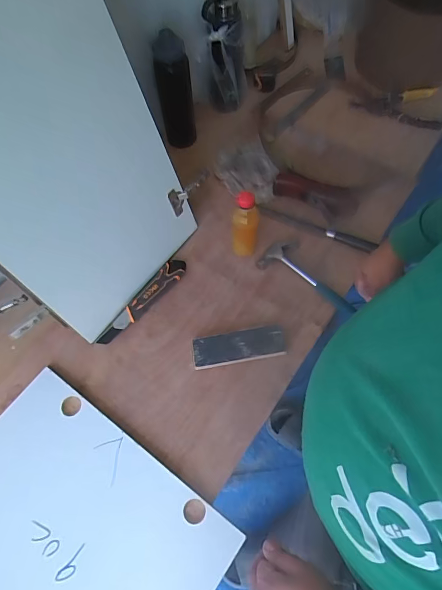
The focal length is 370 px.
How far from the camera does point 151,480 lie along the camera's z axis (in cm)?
63.3

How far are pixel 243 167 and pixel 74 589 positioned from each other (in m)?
0.895

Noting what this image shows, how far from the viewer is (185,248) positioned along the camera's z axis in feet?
2.787

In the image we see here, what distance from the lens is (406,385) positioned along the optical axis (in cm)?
24.2

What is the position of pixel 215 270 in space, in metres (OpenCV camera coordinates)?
(-0.012, -0.054, 0.827)

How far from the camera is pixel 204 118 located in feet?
3.374

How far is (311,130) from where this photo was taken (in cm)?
99.8

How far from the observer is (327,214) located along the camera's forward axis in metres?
0.854

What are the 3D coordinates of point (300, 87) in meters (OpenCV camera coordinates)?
(0.237, -0.618, 1.116)

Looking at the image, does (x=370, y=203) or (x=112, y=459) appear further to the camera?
(x=370, y=203)

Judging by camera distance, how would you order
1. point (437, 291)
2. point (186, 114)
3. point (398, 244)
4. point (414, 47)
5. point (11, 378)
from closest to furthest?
1. point (437, 291)
2. point (398, 244)
3. point (11, 378)
4. point (186, 114)
5. point (414, 47)

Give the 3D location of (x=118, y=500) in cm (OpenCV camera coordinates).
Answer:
(-17.0, 34.1, 62.4)

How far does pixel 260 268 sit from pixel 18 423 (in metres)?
0.549

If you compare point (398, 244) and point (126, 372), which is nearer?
point (398, 244)

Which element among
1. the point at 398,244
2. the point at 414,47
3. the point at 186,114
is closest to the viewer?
the point at 398,244

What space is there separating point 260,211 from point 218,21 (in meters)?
0.447

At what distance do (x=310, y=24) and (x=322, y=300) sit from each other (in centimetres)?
85.3

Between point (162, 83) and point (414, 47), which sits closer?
point (162, 83)

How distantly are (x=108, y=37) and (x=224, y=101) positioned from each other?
534mm

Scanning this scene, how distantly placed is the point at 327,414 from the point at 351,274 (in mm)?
517

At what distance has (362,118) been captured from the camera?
1.008 m

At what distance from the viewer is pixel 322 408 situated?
12.93 inches

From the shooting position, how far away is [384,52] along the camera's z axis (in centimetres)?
111.0
